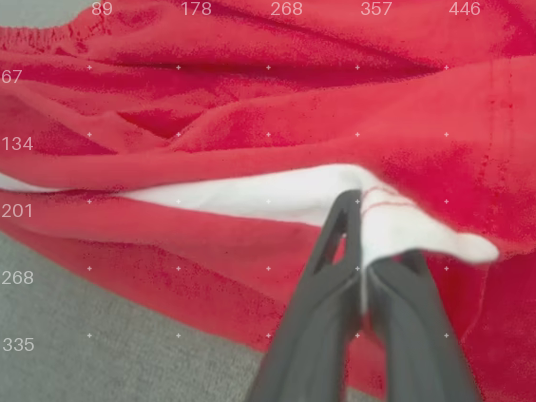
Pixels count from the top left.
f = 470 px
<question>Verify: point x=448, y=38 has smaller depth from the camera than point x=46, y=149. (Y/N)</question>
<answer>Y</answer>
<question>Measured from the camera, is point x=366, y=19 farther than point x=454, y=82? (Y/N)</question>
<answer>Y</answer>
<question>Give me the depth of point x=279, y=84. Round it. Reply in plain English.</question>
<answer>I'd estimate 8 inches.</answer>
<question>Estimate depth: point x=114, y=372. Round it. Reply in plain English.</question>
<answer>Approximately 7 inches.</answer>
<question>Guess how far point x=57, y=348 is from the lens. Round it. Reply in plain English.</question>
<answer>Maybe 8 inches.</answer>
